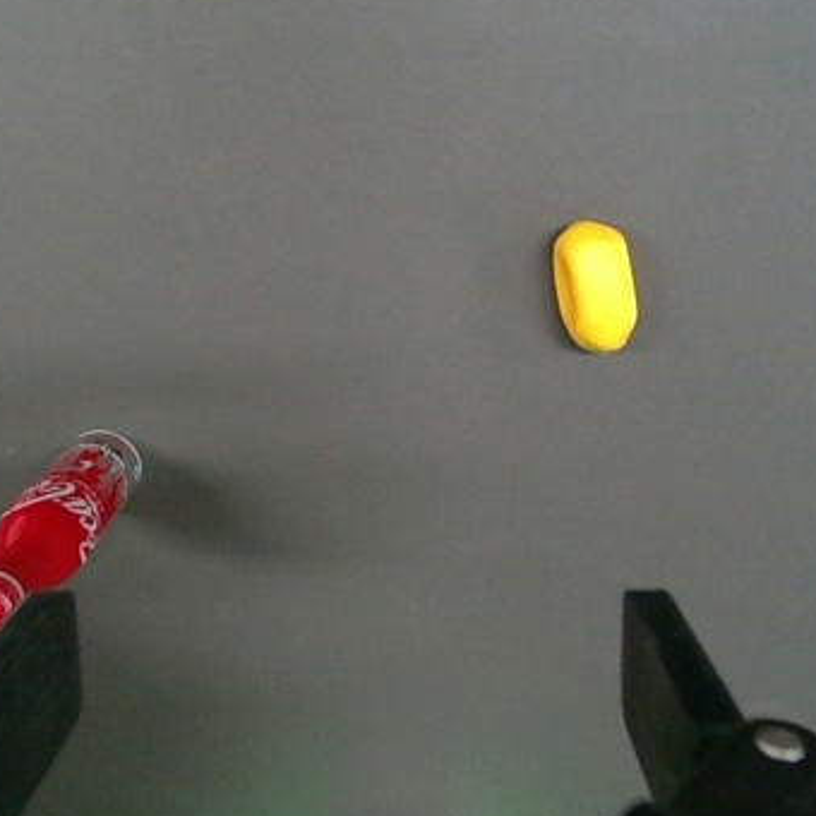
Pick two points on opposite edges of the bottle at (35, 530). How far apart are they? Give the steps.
Physical span ~ 5.0 cm
Opposite edges: (9, 507), (77, 568)
Span in the image = sqrt((77 - 9)**2 + (568 - 507)**2) = 91 px
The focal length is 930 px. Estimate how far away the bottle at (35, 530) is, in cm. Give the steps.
Depth = focal length * physical span / span in the image = 930 * 5.0 / 91 = 51.1 cm
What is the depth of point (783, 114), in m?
0.570
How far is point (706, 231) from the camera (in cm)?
58.6
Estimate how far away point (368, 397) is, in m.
0.611
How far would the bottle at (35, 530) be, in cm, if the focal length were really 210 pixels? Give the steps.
Depth = focal length * physical span / span in the image = 210 * 5.0 / 91 = 11.5 cm
